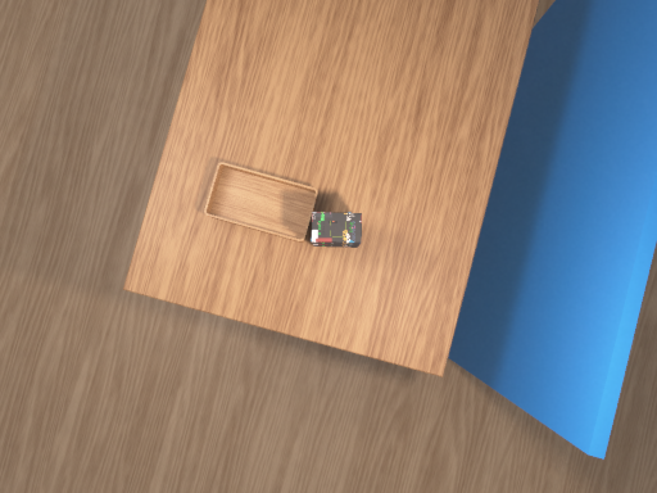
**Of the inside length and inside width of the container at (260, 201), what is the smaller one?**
Roughly 3.5 inches

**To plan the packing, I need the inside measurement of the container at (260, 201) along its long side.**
Roughly 6.7 inches

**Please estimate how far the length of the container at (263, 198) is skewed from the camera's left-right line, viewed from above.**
Roughly 16 degrees

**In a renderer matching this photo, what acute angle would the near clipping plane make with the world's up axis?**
Roughly 87 degrees

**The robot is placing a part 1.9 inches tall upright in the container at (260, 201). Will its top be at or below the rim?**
No

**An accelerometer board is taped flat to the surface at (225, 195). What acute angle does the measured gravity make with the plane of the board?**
Roughly 90 degrees

